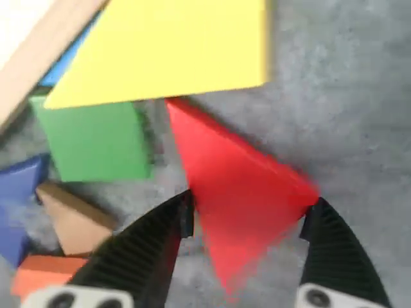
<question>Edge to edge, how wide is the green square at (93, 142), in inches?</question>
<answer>1.4 in</answer>
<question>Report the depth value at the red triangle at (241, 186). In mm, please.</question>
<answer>109 mm</answer>
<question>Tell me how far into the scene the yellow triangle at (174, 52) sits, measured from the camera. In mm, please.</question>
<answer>88 mm</answer>
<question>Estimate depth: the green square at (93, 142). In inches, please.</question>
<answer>4.2 in</answer>
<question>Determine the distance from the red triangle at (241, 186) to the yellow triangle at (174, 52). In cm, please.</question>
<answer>5.3 cm</answer>
